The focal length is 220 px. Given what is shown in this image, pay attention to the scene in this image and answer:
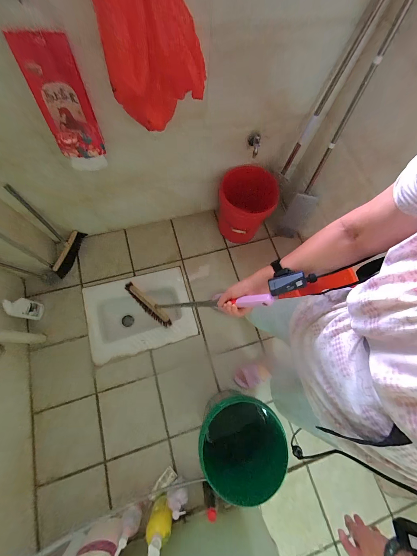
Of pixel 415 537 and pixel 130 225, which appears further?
pixel 130 225

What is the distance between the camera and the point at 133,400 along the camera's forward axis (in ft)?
3.728

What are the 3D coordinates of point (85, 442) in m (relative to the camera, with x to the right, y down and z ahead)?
(-0.596, 0.800, 1.054)

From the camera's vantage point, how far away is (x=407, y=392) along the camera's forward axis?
0.737ft

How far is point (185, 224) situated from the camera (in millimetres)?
1458

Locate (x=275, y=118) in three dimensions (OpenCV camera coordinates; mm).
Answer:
(325, -780, 1061)

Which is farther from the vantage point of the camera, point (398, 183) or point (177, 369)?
point (177, 369)

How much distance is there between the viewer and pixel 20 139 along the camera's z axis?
817 mm

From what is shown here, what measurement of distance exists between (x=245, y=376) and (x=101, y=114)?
134.8cm

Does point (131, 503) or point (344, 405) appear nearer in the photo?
point (344, 405)

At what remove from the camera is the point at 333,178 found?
1.087 metres

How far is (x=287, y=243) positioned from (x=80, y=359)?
1439mm

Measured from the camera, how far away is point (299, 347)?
20.16 inches

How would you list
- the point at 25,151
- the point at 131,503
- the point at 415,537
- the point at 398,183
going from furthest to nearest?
the point at 131,503, the point at 25,151, the point at 415,537, the point at 398,183

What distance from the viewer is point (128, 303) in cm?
140.1

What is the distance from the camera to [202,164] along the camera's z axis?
1.201 m

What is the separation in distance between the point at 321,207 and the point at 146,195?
3.321ft

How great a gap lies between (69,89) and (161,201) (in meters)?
0.696

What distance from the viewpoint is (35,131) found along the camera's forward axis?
805 millimetres

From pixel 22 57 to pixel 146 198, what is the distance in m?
0.733

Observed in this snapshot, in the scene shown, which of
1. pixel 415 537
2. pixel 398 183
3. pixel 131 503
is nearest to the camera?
pixel 398 183

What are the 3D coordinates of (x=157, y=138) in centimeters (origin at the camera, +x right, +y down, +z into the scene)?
(-23.0, -62.7, 97.5)

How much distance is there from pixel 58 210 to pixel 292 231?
1355 millimetres
